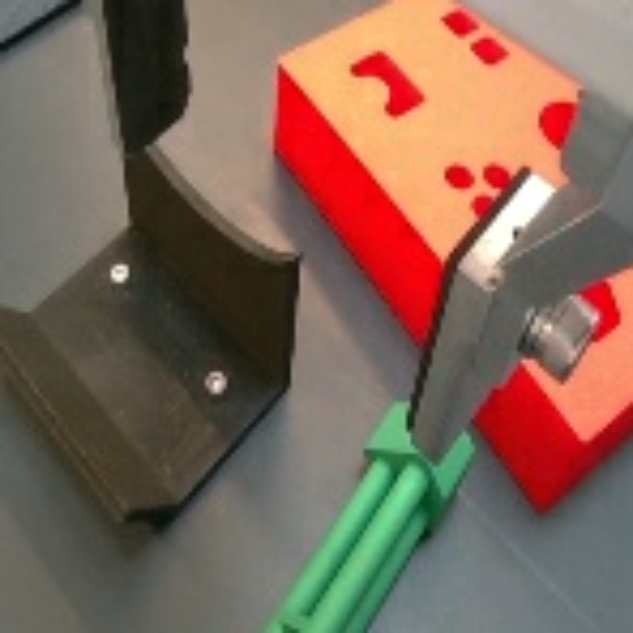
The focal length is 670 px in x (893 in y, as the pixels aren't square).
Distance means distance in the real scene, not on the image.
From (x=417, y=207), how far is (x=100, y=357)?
169 mm

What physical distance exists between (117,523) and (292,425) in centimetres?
9.2

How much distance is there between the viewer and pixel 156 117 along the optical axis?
173mm

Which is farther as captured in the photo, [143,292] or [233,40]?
[233,40]

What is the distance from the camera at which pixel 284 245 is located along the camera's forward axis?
39.0 centimetres

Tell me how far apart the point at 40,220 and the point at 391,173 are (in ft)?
0.663

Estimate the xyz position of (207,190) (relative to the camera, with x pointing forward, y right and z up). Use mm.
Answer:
(406, -67, 57)

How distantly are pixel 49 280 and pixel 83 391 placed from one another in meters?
0.071

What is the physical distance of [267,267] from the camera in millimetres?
297

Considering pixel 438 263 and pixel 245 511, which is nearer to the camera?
pixel 245 511

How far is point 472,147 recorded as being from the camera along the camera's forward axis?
368 mm

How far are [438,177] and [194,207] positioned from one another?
0.414 feet

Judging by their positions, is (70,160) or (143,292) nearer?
(143,292)

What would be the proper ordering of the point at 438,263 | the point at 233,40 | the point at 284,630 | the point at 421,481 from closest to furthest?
the point at 284,630
the point at 421,481
the point at 438,263
the point at 233,40

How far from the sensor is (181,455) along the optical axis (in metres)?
0.309

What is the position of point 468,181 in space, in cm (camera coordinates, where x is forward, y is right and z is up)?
(36.2, 7.8, 5.2)

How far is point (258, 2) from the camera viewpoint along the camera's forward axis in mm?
506

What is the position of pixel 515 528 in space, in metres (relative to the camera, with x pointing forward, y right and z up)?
(0.318, 0.092, -0.075)

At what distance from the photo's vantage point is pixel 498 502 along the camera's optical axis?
12.72 inches

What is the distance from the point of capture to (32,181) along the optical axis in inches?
15.57

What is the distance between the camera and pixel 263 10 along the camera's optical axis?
1.641ft

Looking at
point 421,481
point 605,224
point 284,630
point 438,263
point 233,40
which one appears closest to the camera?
point 605,224

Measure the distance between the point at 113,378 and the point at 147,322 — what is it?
3.0cm
